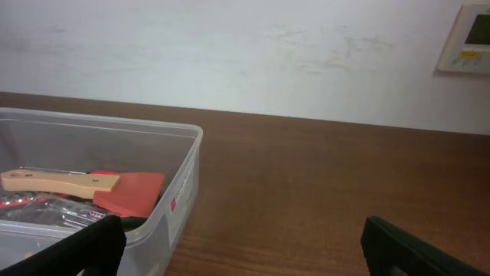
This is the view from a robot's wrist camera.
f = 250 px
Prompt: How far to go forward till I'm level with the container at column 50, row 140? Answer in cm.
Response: 26

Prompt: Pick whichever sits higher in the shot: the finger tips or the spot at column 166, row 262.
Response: the finger tips

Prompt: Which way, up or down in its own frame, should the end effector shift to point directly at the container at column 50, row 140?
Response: down

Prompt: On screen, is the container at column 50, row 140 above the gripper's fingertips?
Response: yes

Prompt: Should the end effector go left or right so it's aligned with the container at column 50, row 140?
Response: left

